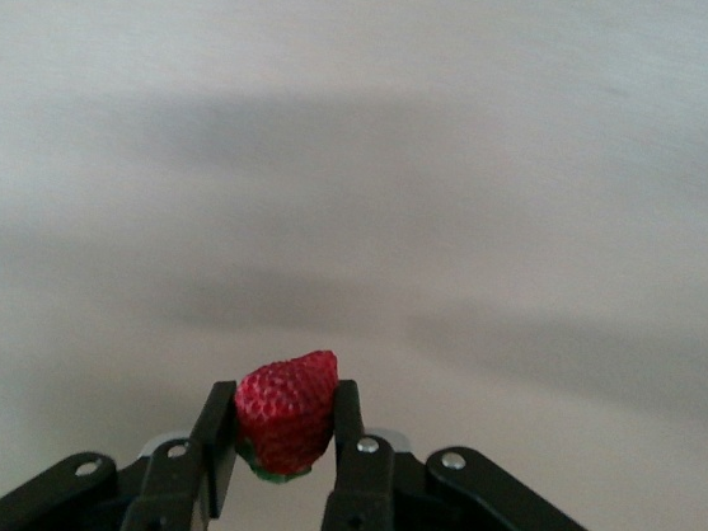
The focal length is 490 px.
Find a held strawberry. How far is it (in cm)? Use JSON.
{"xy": [286, 413], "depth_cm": 13.2}
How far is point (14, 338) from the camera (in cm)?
32.4
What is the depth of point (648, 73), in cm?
18.2
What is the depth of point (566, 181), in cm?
20.1
